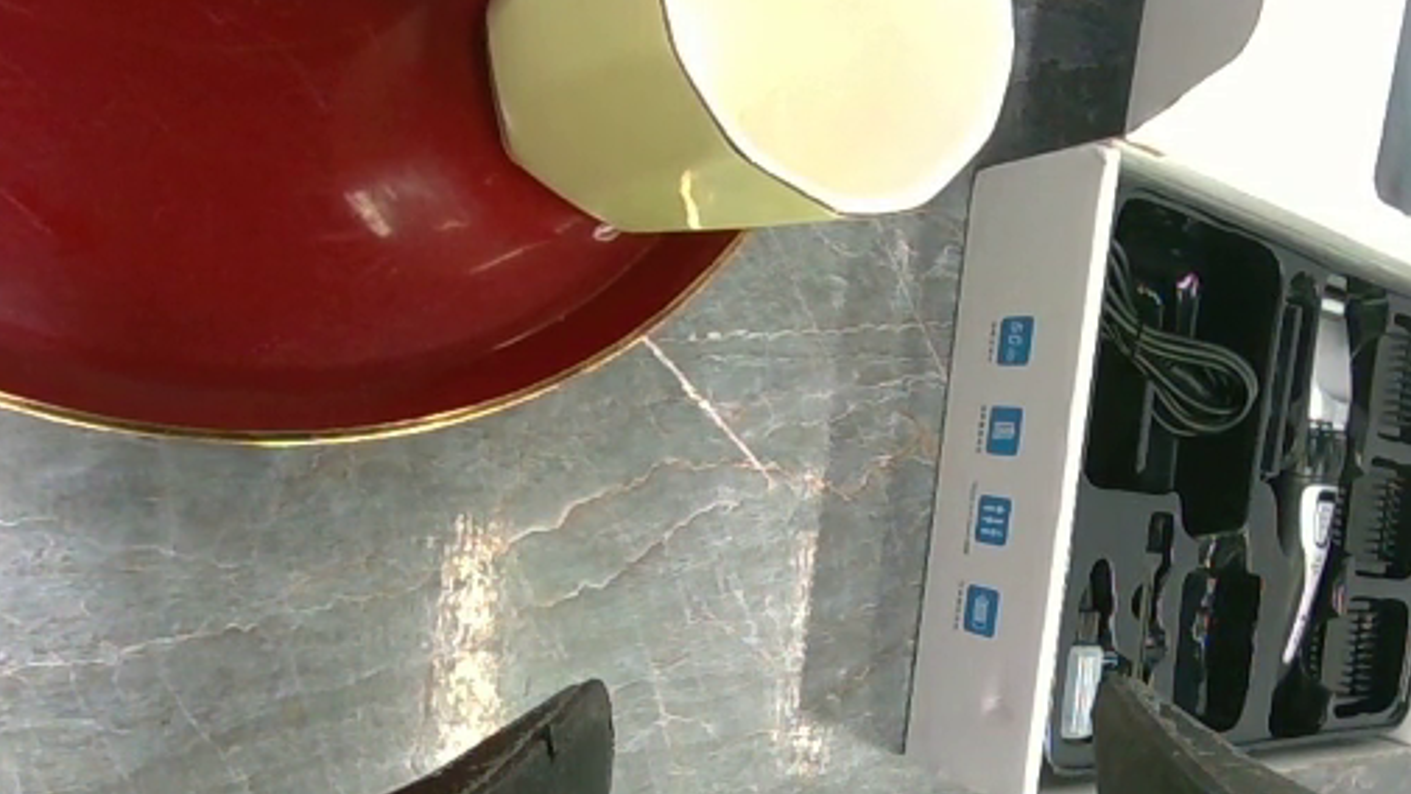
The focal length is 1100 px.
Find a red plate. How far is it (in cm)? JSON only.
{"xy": [247, 213], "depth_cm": 24.1}
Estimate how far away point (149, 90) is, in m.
0.23
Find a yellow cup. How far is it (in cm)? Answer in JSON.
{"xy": [725, 54], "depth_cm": 18.4}
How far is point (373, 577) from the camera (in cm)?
27.3
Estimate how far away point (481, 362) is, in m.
0.27
